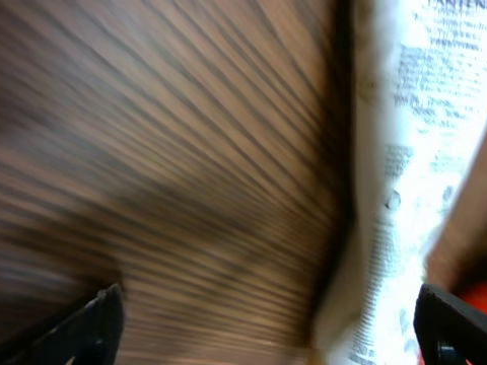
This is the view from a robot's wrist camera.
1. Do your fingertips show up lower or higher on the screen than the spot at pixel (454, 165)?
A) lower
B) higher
A) lower
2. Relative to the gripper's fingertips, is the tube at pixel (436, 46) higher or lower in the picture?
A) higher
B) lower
A) higher
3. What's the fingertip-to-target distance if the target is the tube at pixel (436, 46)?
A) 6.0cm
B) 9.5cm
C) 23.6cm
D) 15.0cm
B) 9.5cm
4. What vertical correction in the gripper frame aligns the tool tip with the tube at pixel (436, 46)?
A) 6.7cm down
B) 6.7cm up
B) 6.7cm up
